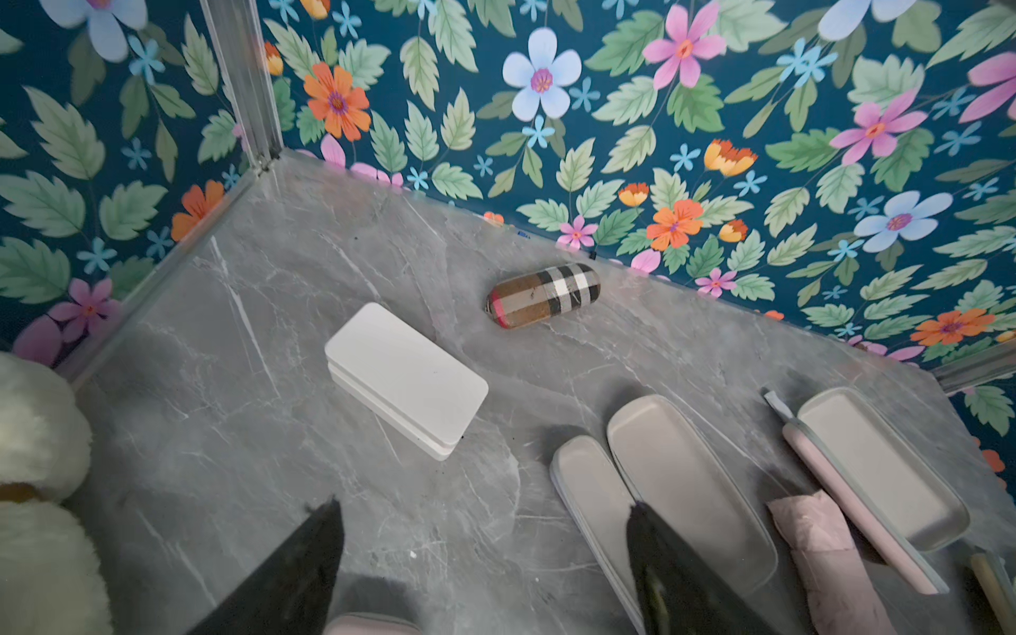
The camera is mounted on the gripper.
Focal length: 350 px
Operator: Guess how far the white box is from the lens. In inches, please. Roughly is fine.
Robot: 12 in
Operator: What is the maximum extent of the white box, in inches? Roughly is fine.
Robot: 5 in
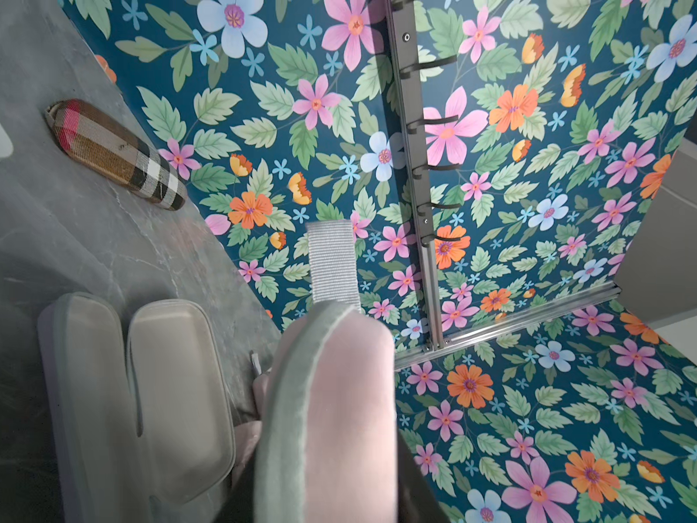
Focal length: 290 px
Operator: Guess how far the plaid roll is from the lens. In inches, please. Roughly is fine.
Robot: 11 in
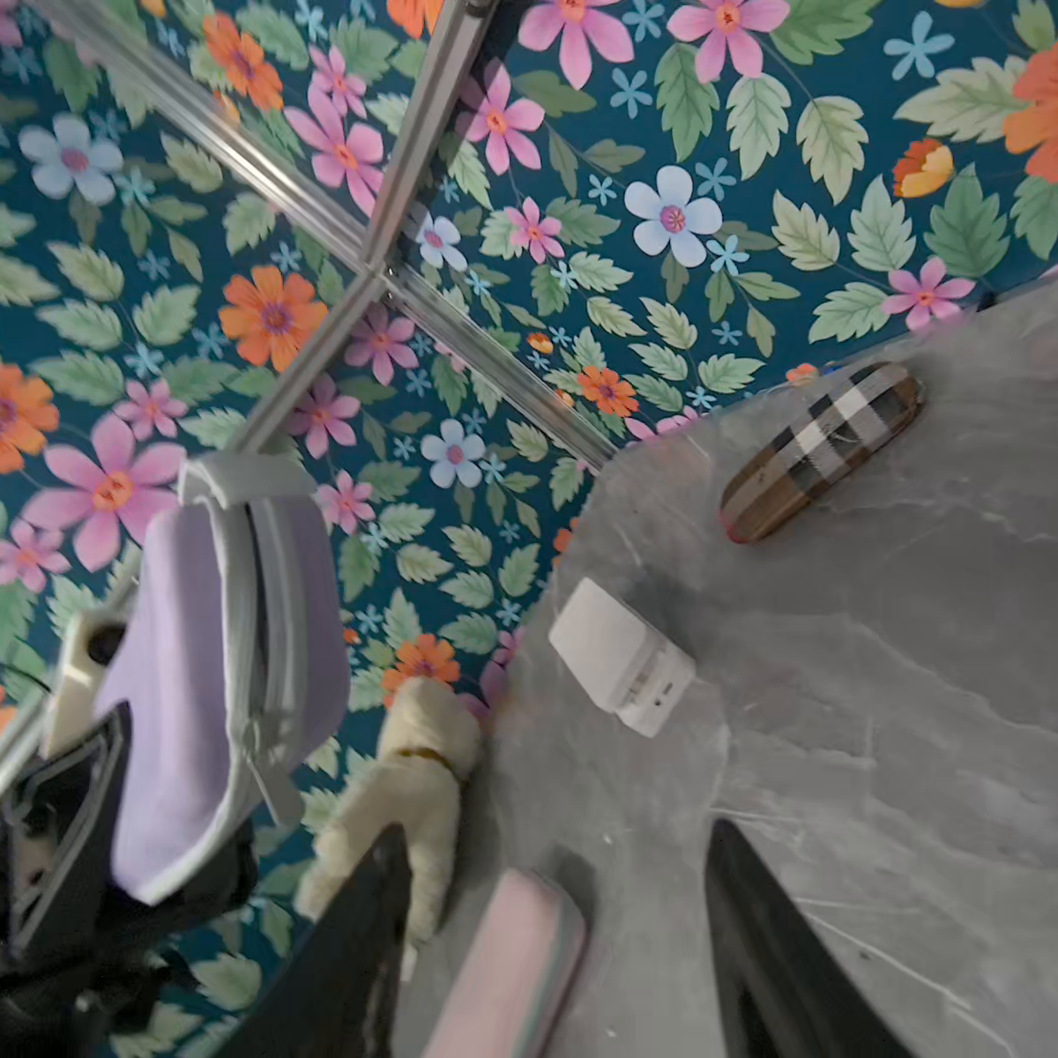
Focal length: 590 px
Operator: Guess how far the white box is from the lens. In inches, please. Roughly is fine.
Robot: 17 in
